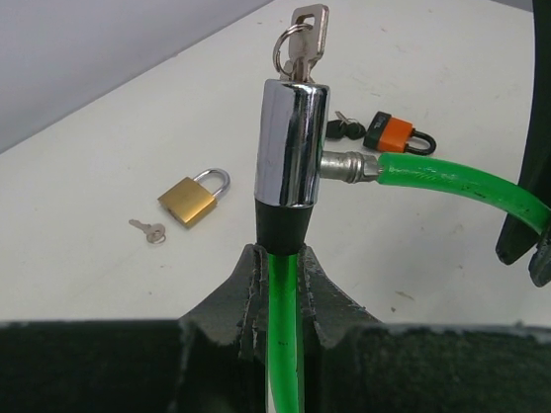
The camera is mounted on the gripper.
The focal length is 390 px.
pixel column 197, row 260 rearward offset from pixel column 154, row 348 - 32.7 centimetres
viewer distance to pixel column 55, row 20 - 48.0 centimetres
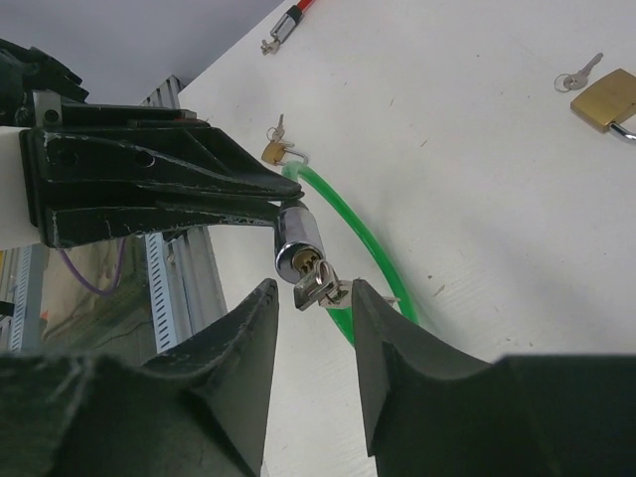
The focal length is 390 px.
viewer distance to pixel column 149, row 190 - 21.0 centimetres
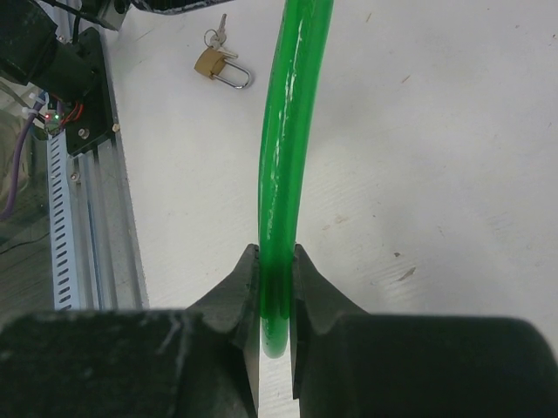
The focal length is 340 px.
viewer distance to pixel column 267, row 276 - 11.6 centimetres
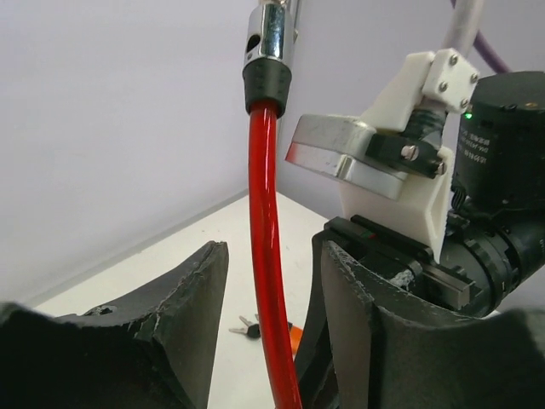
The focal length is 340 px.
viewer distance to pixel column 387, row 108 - 12.3 centimetres
